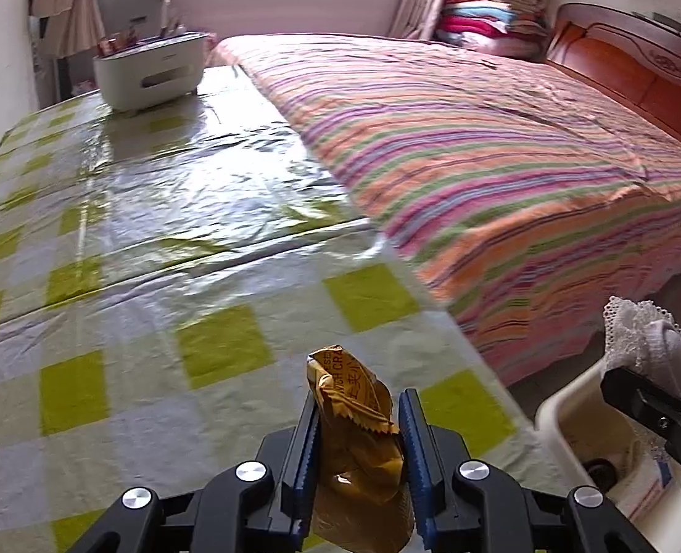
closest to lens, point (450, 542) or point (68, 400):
Point (450, 542)
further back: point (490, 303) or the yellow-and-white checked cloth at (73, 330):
Point (490, 303)
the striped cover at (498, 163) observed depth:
46.3 centimeters
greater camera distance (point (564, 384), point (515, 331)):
Point (564, 384)
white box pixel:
(150, 74)
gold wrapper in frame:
Yes
